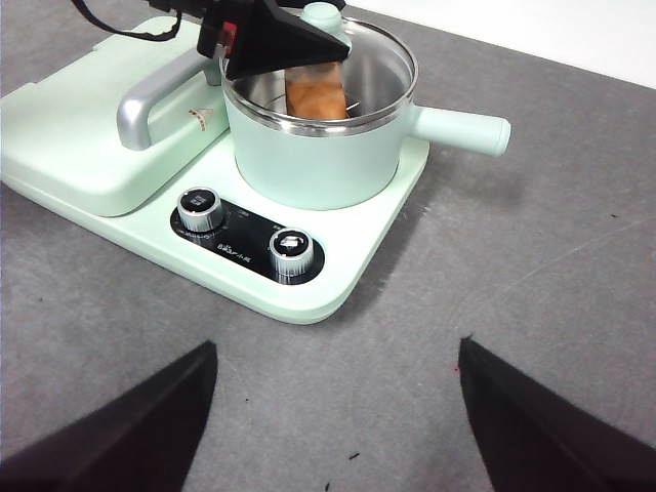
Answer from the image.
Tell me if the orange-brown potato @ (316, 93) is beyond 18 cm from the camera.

yes

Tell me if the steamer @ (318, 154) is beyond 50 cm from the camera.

no

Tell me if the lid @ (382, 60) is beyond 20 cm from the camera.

yes

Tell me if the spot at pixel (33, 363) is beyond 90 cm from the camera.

no

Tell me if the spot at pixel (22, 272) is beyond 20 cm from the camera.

yes

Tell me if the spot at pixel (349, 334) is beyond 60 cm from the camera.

no

